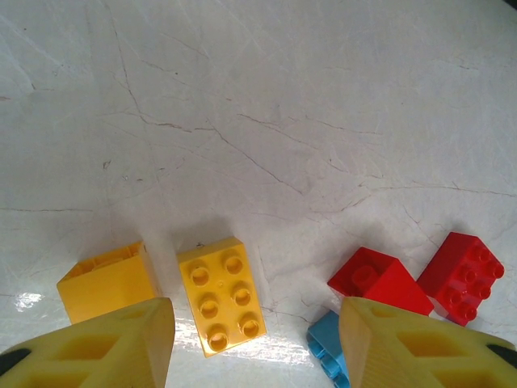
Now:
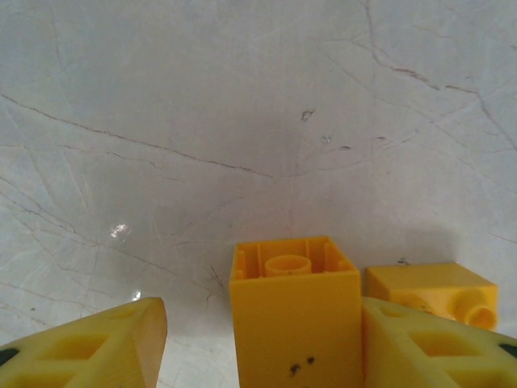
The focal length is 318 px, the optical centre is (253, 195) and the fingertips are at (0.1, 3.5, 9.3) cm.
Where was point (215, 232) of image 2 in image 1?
[59, 259]
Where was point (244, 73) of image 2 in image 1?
[53, 145]
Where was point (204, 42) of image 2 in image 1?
[16, 130]
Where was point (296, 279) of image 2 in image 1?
[103, 269]
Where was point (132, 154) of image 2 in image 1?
out of view
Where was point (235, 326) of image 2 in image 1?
[68, 311]
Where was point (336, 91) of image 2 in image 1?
[123, 145]
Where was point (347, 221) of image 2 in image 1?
[154, 227]
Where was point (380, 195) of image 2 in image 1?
[172, 205]
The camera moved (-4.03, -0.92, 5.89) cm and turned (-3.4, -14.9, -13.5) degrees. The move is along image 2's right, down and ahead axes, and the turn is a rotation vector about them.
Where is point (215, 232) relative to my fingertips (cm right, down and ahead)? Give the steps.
In image 1: (59, 259)
Lens distortion: small
With the camera's turn undone = (59, 259) rotated by (3.4, 14.9, 13.5) degrees = (153, 201)
Disparity in x = 153 − 215 = -62 px
Pixels from centre = 153 − 253 = -100 px
Depth = (focal length × move right − pixels from centre × move ahead) / disparity = (318 × (-4.03) − (-100) × 5.89) / (-62) = (-1281.54 − (-589)) / (-62) = -692.54 / (-62) = 11.2 cm
Right of the camera = (x − centre x) × depth / focal length = (215 − 253) × 11.2 / 318 = -1.3 cm
Down from the camera = (y − centre y) × depth / focal length = (232 − 195) × 11.2 / 318 = 1.3 cm
From the fingertips = (right, down, depth) − fingertips = (-1.3, 1.3, 11.2) − (0.1, 3.5, 9.3) = (-1.4, -2.2, 1.9) cm
Between the fingers? no
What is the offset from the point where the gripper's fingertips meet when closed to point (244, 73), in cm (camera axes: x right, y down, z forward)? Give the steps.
In image 1: (53, 145)
Lens distortion: small
With the camera's turn undone = (53, 145) rotated by (3.4, 14.9, 13.5) degrees = (169, 100)
Disparity in x = 169 − 244 = -75 px
Pixels from centre = 169 − 253 = -84 px
Depth = (focal length × move right − pixels from centre × move ahead) / disparity = (318 × (-4.03) − (-84) × 5.89) / (-75) = (-1281.54 − (-494.76)) / (-75) = -786.78 / (-75) = 10.5 cm
Right of the camera = (x − centre x) × depth / focal length = (244 − 253) × 10.5 / 318 = -0.3 cm
Down from the camera = (y − centre y) × depth / focal length = (73 − 195) × 10.5 / 318 = -4.0 cm
From the fingertips = (right, down, depth) − fingertips = (-0.3, -4.0, 10.5) − (0.1, 3.5, 9.3) = (-0.4, -7.5, 1.2) cm
Between the fingers? no
